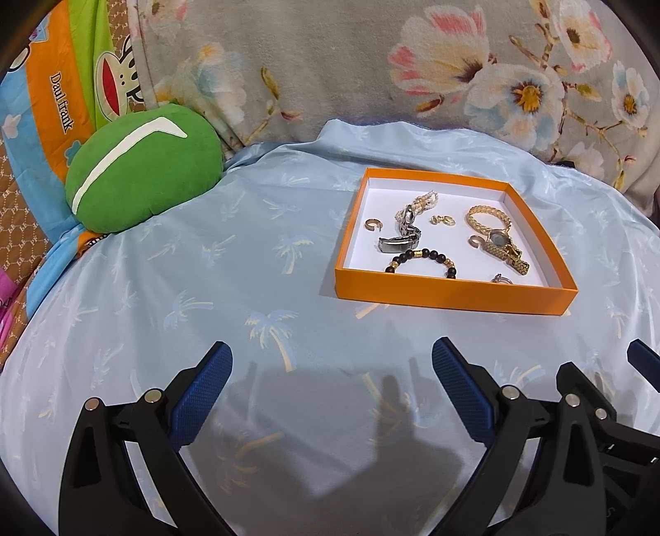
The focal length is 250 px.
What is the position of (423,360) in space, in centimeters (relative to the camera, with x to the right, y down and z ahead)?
(6.0, 5.9, 14.7)

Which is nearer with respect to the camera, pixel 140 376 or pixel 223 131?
pixel 140 376

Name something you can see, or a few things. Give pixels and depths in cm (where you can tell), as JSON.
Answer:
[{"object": "green plush cushion", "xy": [144, 169], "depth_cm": 33.5}, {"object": "gold chain bracelet", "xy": [489, 217]}, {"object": "grey floral blanket", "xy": [371, 62], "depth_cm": 31.7}, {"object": "black bead bracelet", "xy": [421, 260]}, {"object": "silver watch", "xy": [402, 237], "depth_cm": 23.3}, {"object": "gold watch", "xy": [505, 248], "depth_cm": 20.5}]

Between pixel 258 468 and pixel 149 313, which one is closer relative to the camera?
pixel 258 468

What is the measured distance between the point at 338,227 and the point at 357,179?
0.418 ft

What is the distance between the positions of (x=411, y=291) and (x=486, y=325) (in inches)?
2.60

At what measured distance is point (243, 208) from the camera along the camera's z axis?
1.019ft

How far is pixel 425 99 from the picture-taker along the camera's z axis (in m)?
0.348

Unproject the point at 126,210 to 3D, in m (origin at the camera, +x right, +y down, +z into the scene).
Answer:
(-0.352, -0.100, 0.326)

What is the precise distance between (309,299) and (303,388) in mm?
73

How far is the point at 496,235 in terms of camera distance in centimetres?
21.7

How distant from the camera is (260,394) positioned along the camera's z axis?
0.452 ft

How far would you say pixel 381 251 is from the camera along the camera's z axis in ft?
0.768

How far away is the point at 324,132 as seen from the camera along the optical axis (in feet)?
1.277

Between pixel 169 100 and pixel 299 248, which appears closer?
pixel 299 248

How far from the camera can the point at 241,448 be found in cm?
11.0

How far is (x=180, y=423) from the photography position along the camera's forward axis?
53mm

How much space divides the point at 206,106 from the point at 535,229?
0.605m
